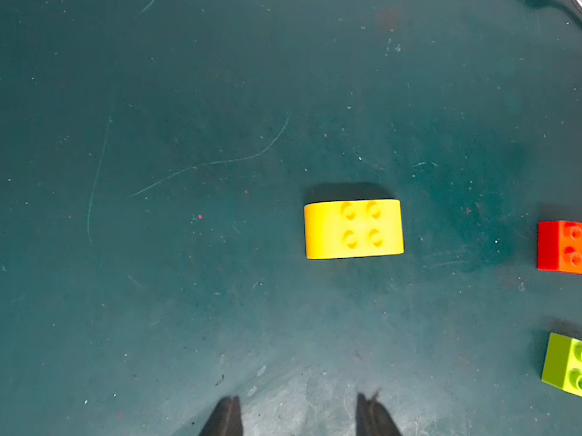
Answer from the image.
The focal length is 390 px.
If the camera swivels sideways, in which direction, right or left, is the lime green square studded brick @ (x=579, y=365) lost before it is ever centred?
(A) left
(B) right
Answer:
A
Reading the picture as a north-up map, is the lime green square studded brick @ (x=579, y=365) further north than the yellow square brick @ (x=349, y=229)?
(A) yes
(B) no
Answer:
B
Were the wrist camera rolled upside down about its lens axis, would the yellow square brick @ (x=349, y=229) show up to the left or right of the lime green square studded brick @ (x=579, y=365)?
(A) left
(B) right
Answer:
B
